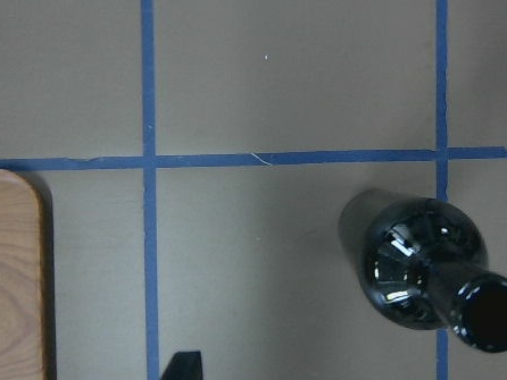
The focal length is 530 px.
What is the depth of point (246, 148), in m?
0.438
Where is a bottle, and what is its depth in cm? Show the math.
Location: (418, 254)
Edges: (379, 310), (482, 238)
Size in the image = √((482 - 379)² + (310 - 238)²) = 126 px
Physical size ≈ 6.9 cm
Distance from the camera = focal length × physical size / size in the image = 530 × 6.9 / 126 = 29.0 cm
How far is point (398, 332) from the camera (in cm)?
45.2
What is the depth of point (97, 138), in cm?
42.9
